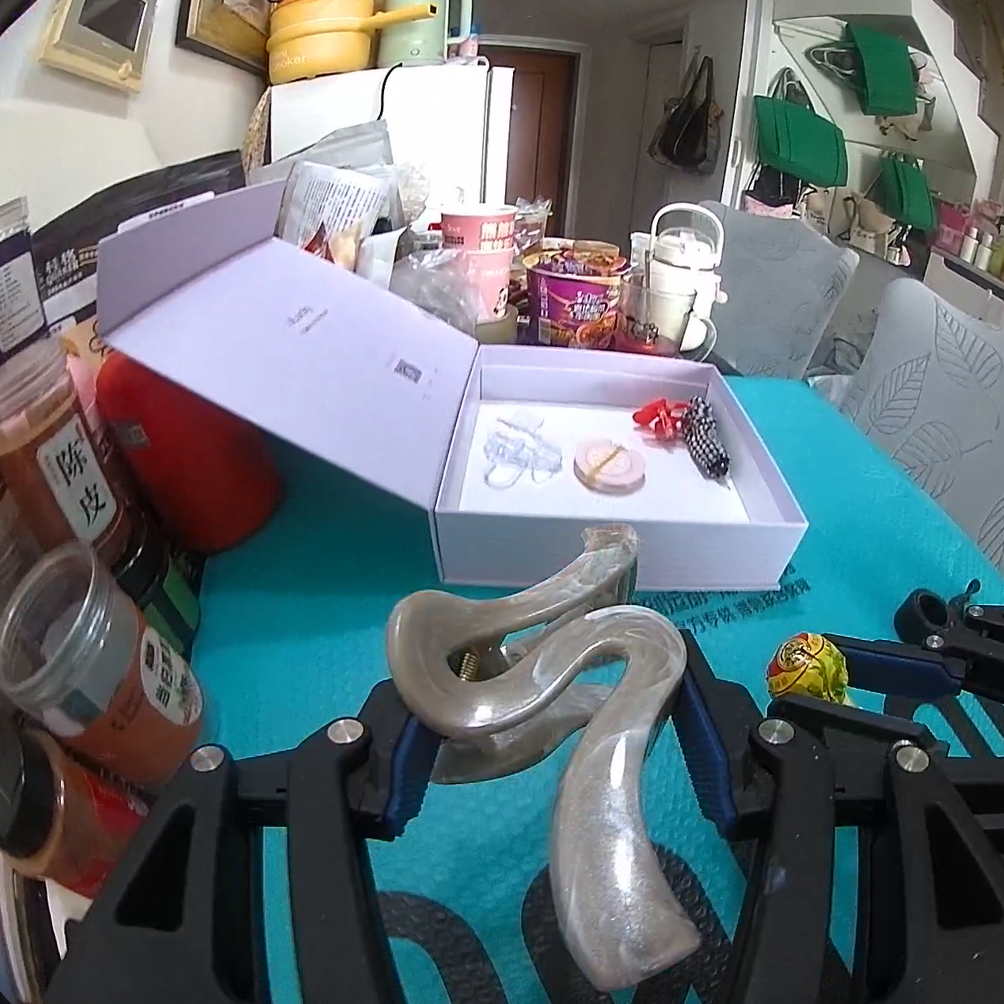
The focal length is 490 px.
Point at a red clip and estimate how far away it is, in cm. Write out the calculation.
Pixel: (665, 419)
Edge pixels: (636, 411), (683, 424)
Size in pixels = sqrt((683 - 636)^2 + (424 - 411)^2) = 49 px
True size: about 4.4 cm
Depth = focal length * true size / size in pixels = 490 * 4.4 / 49 = 44.0 cm
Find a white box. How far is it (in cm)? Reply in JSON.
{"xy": [295, 344], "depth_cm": 26.0}
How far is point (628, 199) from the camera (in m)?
2.683
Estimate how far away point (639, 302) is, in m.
0.478
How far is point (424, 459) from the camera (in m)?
0.271
